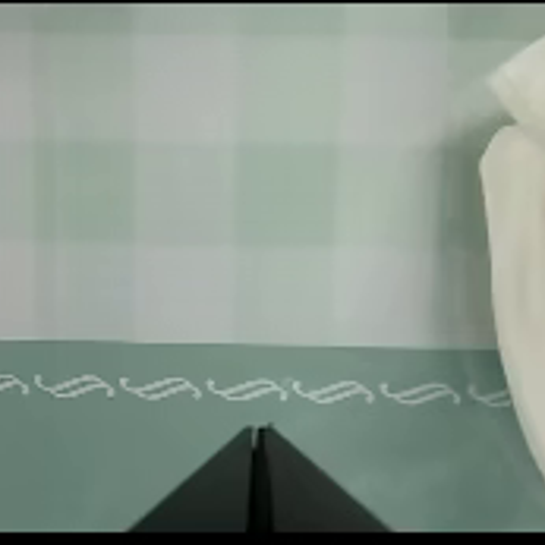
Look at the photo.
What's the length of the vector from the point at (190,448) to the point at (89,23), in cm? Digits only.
17.7
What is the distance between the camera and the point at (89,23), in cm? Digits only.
28.3
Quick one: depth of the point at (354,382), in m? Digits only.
0.302
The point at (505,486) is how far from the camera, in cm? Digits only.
30.6
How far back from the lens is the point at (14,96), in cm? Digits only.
28.6
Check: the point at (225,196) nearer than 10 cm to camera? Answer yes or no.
No.
